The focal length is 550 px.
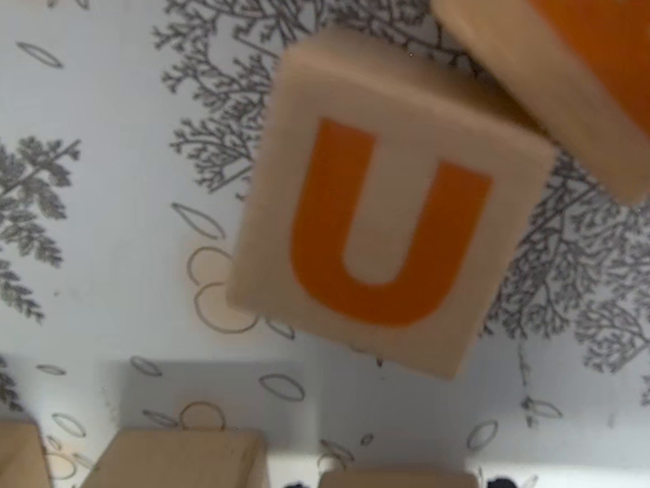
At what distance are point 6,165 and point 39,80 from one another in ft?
0.051

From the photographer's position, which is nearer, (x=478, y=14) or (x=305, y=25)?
(x=478, y=14)

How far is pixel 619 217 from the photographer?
84 mm

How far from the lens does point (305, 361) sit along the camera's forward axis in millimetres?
104

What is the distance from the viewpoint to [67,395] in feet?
0.378

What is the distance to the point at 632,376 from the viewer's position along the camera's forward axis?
0.095 metres

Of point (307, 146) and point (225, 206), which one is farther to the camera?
point (225, 206)

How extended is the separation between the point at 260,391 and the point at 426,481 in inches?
1.34

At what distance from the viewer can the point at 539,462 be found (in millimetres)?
105

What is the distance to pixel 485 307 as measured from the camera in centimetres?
6.1

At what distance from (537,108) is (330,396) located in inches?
2.75

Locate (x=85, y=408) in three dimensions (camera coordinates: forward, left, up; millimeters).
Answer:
(116, 45, -29)

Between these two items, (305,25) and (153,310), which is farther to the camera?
(153,310)

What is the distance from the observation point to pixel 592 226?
0.085 metres

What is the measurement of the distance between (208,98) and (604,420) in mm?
87

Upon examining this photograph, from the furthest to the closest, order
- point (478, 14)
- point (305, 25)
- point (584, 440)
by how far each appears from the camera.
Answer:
point (584, 440)
point (305, 25)
point (478, 14)

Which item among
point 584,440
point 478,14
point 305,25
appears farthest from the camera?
point 584,440

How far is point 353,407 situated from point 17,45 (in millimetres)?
80

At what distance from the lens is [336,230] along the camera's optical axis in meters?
0.060

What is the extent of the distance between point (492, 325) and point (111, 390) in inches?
2.87

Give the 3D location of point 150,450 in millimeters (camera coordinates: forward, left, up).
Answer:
(110, 31, -35)

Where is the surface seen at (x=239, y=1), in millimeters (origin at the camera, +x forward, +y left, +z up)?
(80, 12, 33)

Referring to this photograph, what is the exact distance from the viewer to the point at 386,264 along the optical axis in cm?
6.1
